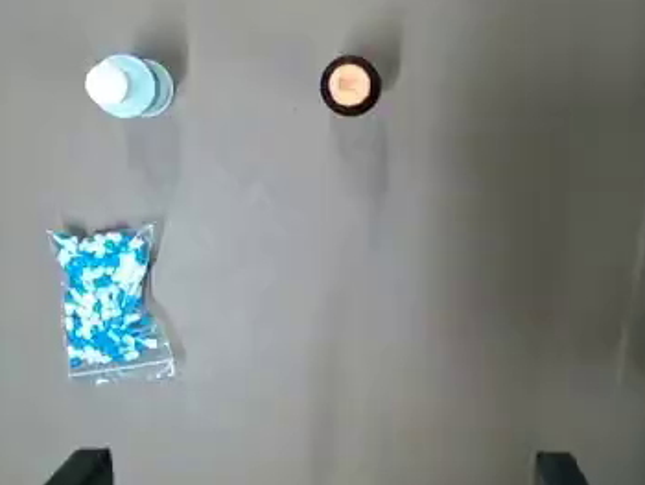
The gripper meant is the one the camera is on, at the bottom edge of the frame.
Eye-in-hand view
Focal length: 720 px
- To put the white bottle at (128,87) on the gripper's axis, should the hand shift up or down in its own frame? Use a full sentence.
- To aim directly at the white bottle at (128,87), the end effector must shift, in its own frame, up.
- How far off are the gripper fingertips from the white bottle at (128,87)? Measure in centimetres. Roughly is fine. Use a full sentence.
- The white bottle at (128,87) lies roughly 41 cm from the fingertips.
